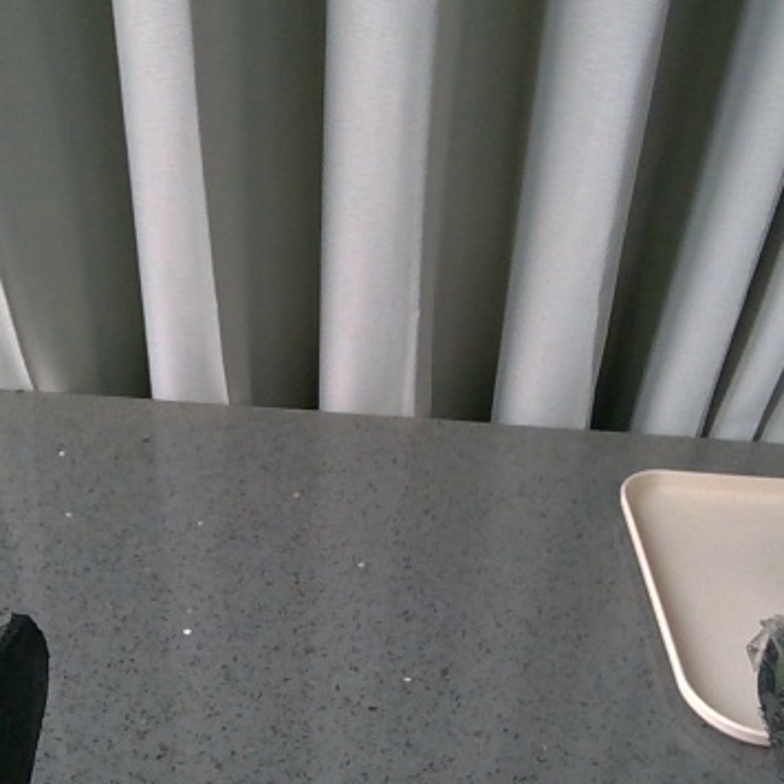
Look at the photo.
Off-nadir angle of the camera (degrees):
63
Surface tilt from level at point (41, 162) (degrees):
86
